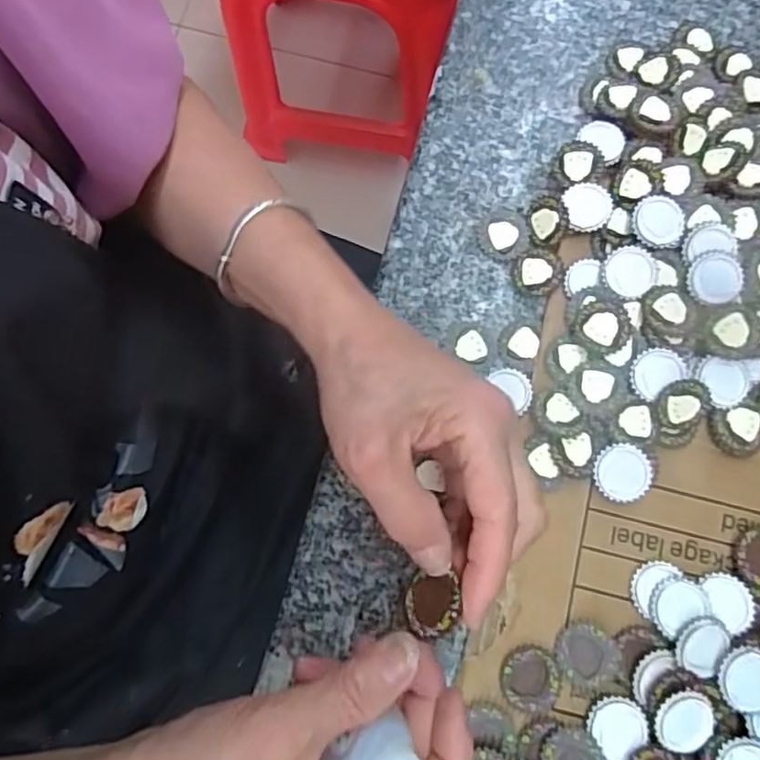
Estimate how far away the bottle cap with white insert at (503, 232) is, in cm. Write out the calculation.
Edge pixels: (482, 232), (528, 233)
True span ~ 2.6 cm
Span in the image = sqrt((528 - 482)**2 + (233 - 232)**2) = 46 px
Focal length ~ 650 px
Depth = focal length * true span / span in the image = 650 * 2.6 / 46 = 36.7 cm
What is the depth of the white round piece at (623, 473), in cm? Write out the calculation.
Edge pixels: (592, 473), (654, 473)
True span ~ 3.1 cm
Span in the image = 654 - 592 = 62 px
Depth = focal length * true span / span in the image = 650 * 3.1 / 62 = 32.5 cm
